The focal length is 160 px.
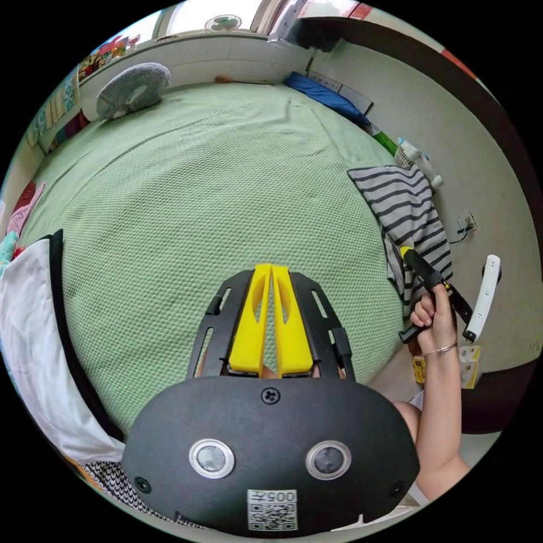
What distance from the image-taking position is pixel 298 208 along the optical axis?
251 mm

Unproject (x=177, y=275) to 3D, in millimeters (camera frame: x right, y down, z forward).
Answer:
(-127, -1, 189)

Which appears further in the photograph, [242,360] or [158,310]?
[158,310]

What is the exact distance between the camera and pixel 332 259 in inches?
9.18

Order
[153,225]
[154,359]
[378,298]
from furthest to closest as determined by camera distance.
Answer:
[378,298] > [153,225] > [154,359]

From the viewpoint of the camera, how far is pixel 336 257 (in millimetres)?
236

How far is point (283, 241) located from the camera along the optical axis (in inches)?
8.84

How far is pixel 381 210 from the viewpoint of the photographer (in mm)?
296

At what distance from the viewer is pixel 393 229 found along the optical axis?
27.4 centimetres

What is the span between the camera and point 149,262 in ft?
0.61

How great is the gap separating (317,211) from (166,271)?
253mm

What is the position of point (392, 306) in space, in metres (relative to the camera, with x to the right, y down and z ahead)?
(0.219, 0.055, 0.245)

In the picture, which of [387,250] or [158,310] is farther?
[387,250]

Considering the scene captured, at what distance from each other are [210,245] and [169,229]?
0.250 ft

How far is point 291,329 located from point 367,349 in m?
0.22

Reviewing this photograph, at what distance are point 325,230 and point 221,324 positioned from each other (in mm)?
225

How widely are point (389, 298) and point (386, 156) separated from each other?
2.351 feet

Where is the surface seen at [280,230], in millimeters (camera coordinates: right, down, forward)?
(10, -67, 229)

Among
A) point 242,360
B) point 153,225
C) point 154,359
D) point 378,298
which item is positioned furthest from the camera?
point 378,298

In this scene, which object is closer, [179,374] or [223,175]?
[179,374]

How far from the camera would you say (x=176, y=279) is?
188 mm

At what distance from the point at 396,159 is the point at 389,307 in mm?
773

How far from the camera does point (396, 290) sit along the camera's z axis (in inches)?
10.15
